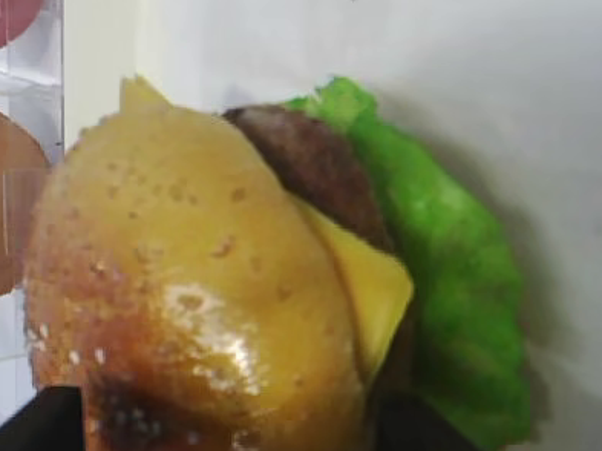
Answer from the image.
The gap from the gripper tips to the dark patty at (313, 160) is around 5.0 centimeters.
